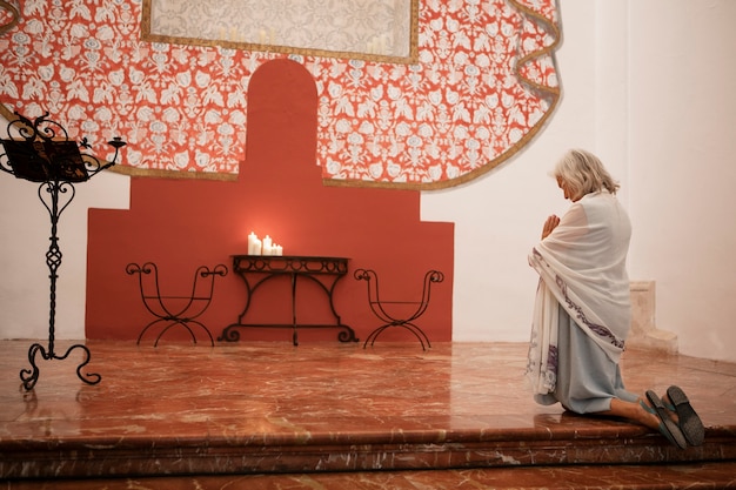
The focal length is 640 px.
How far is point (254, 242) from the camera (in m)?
5.598
